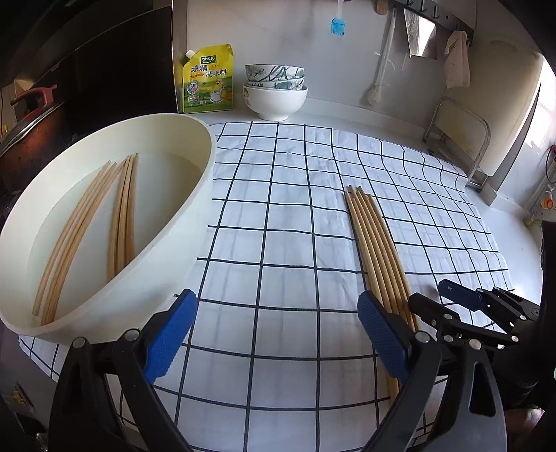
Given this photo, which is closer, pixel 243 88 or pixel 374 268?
pixel 374 268

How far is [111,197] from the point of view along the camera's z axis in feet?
0.62

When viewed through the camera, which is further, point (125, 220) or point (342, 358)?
point (125, 220)

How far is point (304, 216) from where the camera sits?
0.721 ft

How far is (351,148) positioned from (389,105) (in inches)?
10.39

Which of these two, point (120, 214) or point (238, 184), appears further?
point (238, 184)

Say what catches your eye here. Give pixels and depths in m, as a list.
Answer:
- white basin (195, 208): 0.119 m

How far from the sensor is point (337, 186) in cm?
26.3

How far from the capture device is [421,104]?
1.304ft

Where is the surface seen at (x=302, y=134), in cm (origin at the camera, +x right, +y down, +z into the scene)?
(4.3, -16.9, 33.3)

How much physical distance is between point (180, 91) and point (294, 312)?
51.3cm

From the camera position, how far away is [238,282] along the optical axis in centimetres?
16.7

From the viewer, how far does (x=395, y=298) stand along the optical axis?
16.4cm

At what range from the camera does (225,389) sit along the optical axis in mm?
111

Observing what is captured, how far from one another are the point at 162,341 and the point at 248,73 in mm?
427

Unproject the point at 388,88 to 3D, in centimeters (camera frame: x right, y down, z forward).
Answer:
(27.9, -36.4, 38.9)

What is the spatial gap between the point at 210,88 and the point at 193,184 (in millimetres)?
351

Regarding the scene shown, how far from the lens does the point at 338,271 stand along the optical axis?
0.595ft
